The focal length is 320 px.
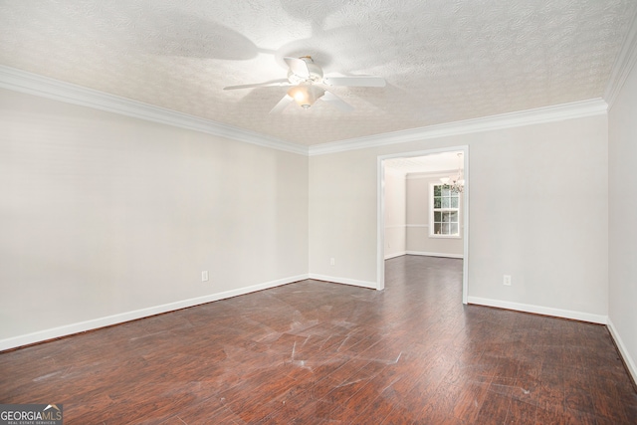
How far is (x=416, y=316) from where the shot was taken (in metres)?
3.80

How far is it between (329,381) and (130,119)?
3.45 m

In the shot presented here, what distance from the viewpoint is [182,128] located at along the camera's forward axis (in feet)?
13.4

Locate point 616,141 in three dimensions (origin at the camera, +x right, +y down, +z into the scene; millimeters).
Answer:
(2837, -673, 3004)

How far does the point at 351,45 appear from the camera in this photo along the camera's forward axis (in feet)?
7.81

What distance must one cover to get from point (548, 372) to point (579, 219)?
202 cm

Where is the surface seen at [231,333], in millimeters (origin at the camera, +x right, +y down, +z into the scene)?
(-891, 1242, 3229)

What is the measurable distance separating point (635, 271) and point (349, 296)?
10.3 ft

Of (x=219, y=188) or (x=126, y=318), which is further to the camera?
(x=219, y=188)

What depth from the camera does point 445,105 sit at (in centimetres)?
362

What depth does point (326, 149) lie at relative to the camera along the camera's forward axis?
571cm

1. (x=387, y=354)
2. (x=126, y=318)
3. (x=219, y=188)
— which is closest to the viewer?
(x=387, y=354)

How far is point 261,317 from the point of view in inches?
148

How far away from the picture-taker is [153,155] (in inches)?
150

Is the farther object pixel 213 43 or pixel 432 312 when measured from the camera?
pixel 432 312

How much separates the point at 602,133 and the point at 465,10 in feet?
8.95

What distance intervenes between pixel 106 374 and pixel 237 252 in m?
2.45

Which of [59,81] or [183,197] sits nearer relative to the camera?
[59,81]

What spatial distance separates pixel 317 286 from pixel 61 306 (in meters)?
3.39

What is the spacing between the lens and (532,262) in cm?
385

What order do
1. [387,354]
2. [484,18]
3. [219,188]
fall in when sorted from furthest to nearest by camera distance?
[219,188], [387,354], [484,18]

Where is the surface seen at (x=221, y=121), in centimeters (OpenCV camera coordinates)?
(-134, -125, 437)

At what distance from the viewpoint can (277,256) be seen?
5.36 meters
